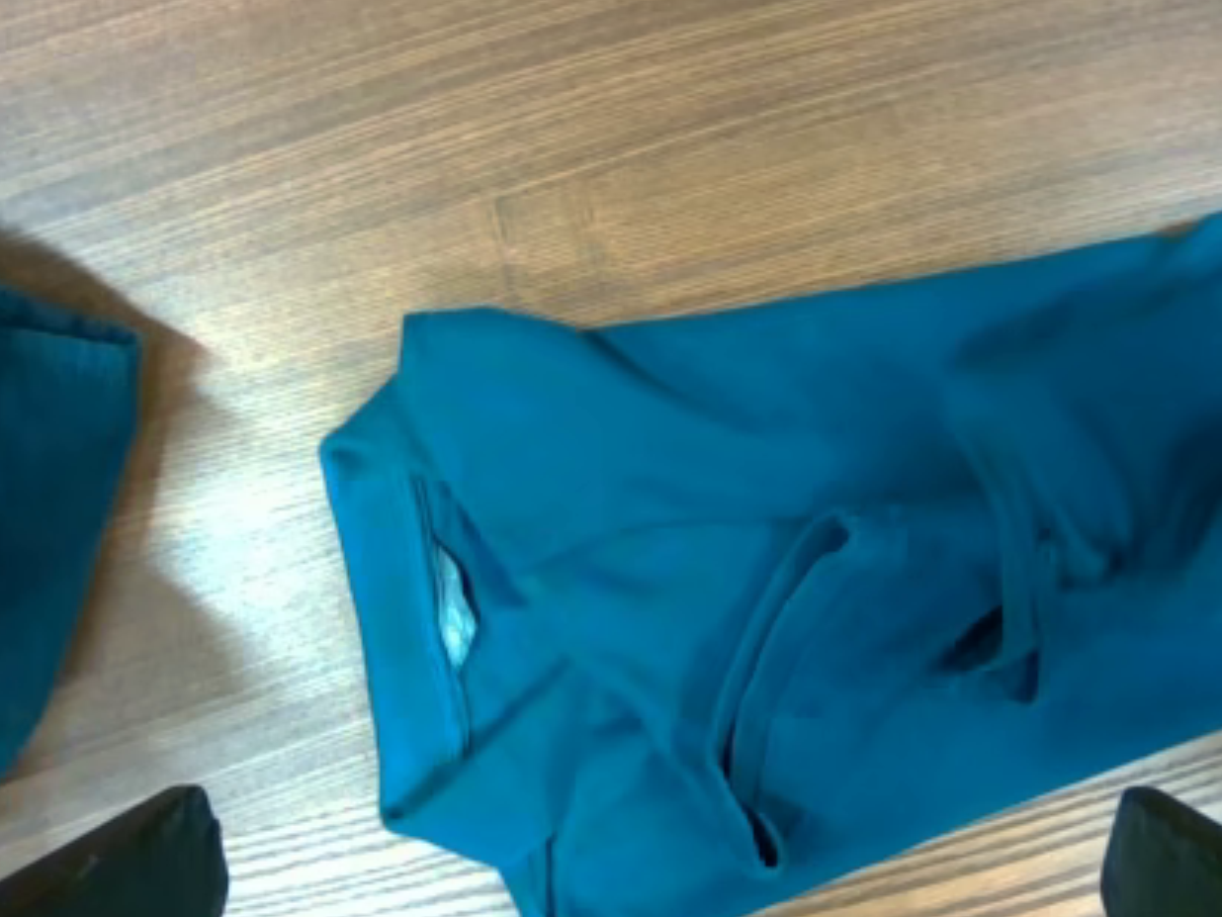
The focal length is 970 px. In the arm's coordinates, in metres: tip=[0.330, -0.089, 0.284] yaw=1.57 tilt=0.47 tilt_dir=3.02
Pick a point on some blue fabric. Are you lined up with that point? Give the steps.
Blue fabric: at (879, 535)
Spot straight below the gripper: (626, 586)
Offset right in the image ≈ 0.099 m
Offset up in the image ≈ 0.020 m
Image right, in the arm's axes = (cos(yaw), sin(yaw)) = (cos(1.57), sin(1.57)) = (0.001, 1.000)
Image up, in the arm's axes = (-sin(yaw), cos(yaw)) = (-1.000, 0.001)
Move = offset right × image right + offset up × image up = 0.099 × (0.001, 1.000) + 0.020 × (-1.000, 0.001) = (-0.020, 0.099) m
Goal = tip + move = (0.330, -0.089) + (-0.020, 0.099) = (0.310, 0.010) m
Length of the move = √((-0.020)² + 0.099²) = 0.101 m
Lined up (within 0.02 m)? 0.101 ≥ 0.02, so no
